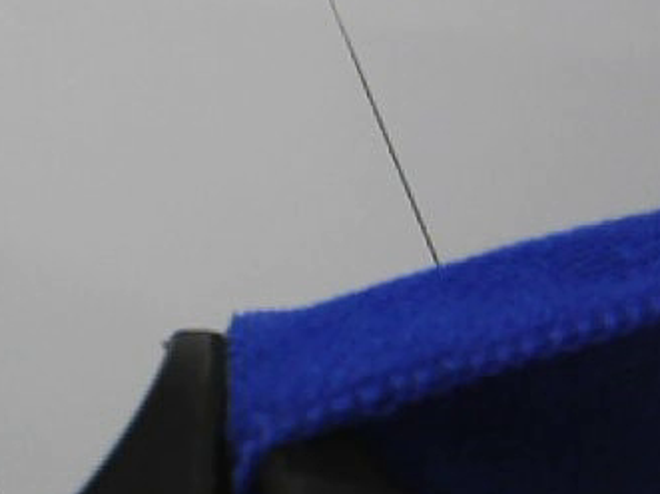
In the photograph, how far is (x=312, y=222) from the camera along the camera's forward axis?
0.762 meters

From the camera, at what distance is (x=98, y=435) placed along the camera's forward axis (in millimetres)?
688

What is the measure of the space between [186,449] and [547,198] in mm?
759

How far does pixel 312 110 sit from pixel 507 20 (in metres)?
0.194

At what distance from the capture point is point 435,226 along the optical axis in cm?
78.9

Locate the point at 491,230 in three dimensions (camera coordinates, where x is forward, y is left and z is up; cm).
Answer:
(80.4, -12.7, 1.5)

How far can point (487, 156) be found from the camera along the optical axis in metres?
0.814

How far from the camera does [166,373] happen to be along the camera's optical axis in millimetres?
104

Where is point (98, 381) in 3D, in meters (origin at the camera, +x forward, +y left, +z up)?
(0.693, 0.163, -0.095)

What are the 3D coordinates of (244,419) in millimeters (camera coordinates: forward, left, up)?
(97, 8, -17)

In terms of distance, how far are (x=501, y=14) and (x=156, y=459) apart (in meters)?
0.798

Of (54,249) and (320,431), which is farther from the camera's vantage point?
(54,249)

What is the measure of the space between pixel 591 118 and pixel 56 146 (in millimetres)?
441

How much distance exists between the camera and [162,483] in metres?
0.084

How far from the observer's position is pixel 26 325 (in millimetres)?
683

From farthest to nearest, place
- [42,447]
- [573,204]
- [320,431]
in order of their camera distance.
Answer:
[573,204] → [42,447] → [320,431]

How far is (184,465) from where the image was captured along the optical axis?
0.087 meters

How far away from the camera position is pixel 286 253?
2.464 ft

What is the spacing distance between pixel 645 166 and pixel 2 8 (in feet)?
1.761

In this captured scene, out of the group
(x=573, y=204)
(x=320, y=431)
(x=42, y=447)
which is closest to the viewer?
(x=320, y=431)

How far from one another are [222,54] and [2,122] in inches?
7.03

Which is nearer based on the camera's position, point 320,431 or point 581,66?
point 320,431

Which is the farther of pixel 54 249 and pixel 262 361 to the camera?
pixel 54 249
